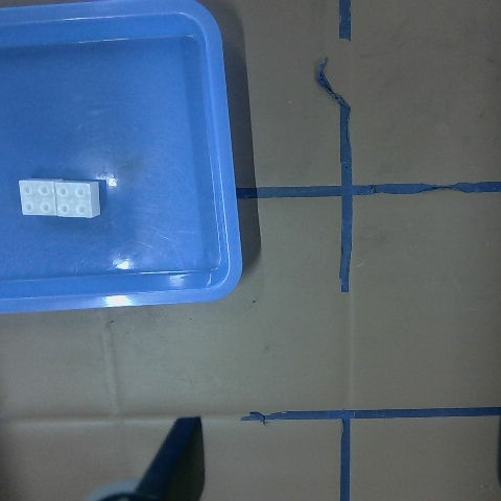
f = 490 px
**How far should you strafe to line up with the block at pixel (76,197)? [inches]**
9.0 inches left

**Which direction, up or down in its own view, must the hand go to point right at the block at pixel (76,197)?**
up

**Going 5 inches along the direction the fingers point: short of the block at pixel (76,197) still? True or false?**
true

